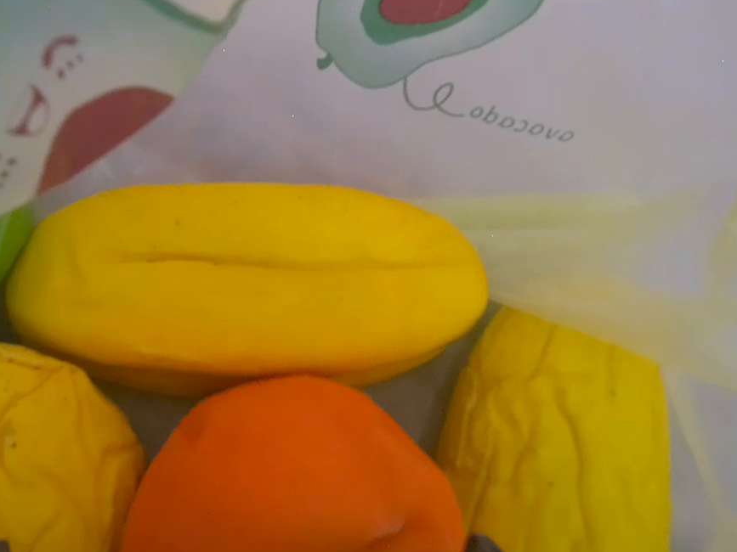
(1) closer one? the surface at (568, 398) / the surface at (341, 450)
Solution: The surface at (341, 450).
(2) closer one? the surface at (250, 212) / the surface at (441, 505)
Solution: The surface at (441, 505).
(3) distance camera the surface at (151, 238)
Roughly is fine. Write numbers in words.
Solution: One hundred thirty-six millimetres.
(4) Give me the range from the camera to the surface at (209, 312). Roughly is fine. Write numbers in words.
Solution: One hundred thirty-six millimetres.
